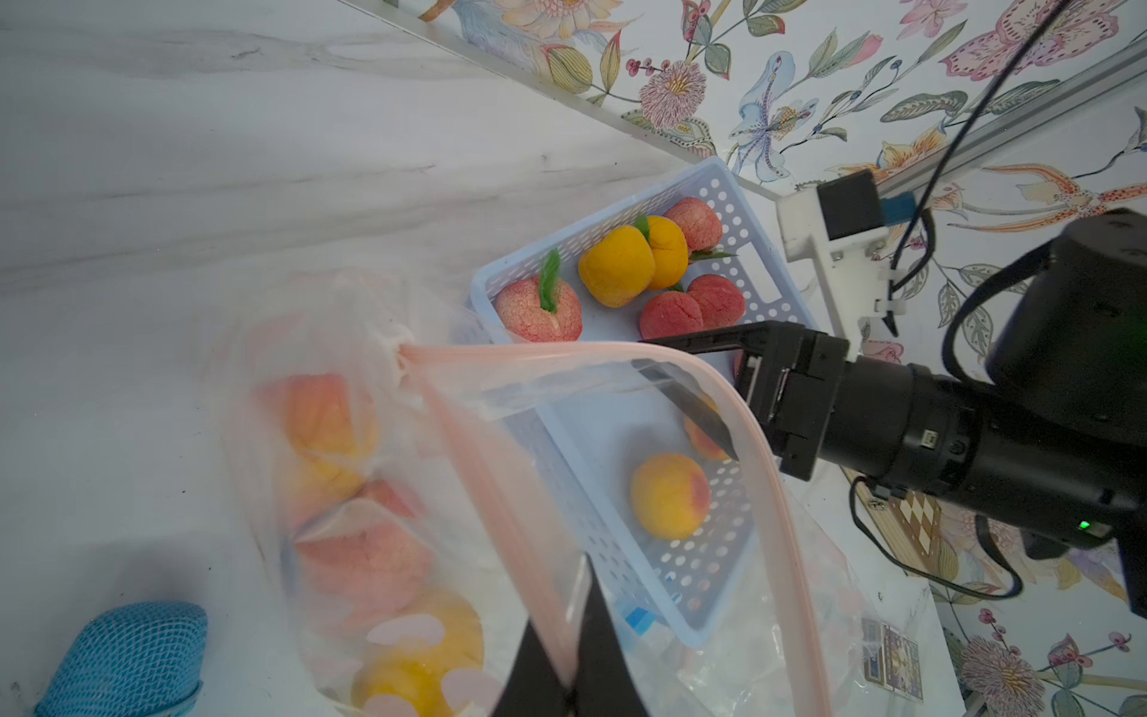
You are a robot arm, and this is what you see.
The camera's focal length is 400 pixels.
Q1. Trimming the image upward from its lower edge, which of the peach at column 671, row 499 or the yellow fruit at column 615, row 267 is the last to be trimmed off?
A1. the yellow fruit

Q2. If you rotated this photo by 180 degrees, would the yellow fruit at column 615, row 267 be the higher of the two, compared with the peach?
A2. no

